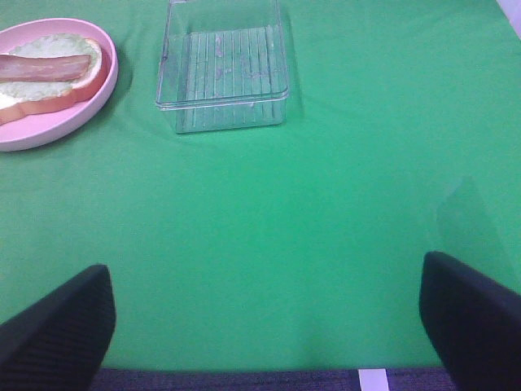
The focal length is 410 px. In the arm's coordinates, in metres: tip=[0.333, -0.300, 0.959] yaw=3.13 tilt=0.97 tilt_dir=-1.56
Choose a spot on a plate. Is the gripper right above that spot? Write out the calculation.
Plate: at (33, 130)
Where the gripper would land: below the image
Offset right in the image ~ -0.245 m
Offset up in the image ~ 0.258 m
Image right, in the arm's axes = (cos(yaw), sin(yaw)) = (cos(3.13), sin(3.13)) = (-1.000, 0.012)
Image up, in the arm's axes = (-sin(yaw), cos(yaw)) = (-0.012, -1.000)
Move = offset right * image right + offset up * image up = -0.245 * (-1.000, 0.012) + 0.258 * (-0.012, -1.000) = (0.242, -0.261) m
Target = tip + move = (0.333, -0.300) + (0.242, -0.261) = (0.575, -0.561) m
Distance to move = sqrt(0.242**2 + (-0.261)**2) = 0.356 m
Lined up (within 0.02 m)? 0.356 >= 0.02, so no
